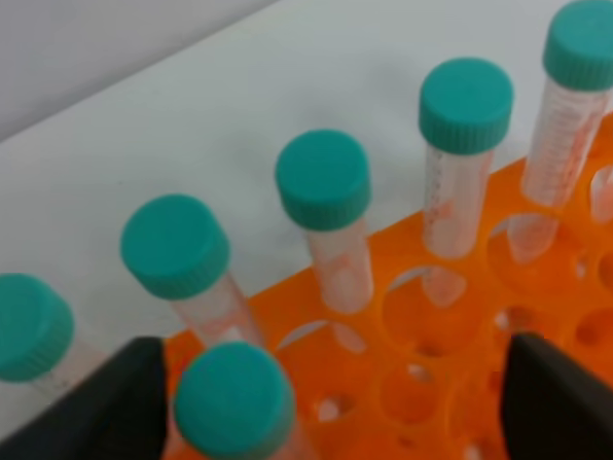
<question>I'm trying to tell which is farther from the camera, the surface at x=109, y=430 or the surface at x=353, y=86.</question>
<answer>surface at x=353, y=86</answer>
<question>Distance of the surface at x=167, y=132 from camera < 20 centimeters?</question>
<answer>No</answer>
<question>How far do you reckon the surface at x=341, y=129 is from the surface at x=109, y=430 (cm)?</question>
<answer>21.7</answer>
